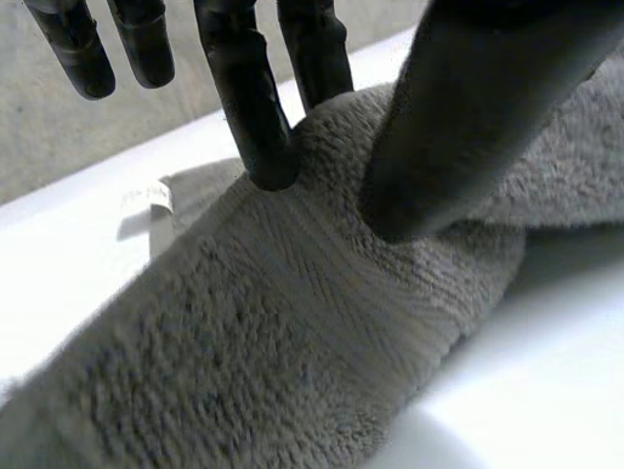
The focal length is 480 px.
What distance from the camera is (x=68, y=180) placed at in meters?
0.603

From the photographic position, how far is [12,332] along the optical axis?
0.286m

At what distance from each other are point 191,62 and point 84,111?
17.0 centimetres

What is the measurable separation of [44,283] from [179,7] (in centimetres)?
48.9

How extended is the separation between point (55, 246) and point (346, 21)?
658 mm

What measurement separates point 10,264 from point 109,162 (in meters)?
0.270

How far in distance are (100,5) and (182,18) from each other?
0.374ft

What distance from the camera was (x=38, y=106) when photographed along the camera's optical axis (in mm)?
589

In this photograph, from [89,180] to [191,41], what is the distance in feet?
0.865

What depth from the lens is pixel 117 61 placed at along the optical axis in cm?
63.1

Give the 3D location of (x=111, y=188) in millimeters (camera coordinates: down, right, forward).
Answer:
(-49, -218, 507)

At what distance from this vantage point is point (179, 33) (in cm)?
67.4

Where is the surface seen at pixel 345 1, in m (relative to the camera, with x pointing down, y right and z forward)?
(-0.413, 0.059, 0.832)

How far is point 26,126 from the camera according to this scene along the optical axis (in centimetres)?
58.6

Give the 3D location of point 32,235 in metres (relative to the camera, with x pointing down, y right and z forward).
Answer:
(0.001, -0.265, 0.440)

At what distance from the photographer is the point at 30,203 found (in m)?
0.555

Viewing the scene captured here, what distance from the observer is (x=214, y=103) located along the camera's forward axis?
729 mm

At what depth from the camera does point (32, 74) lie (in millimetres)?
577
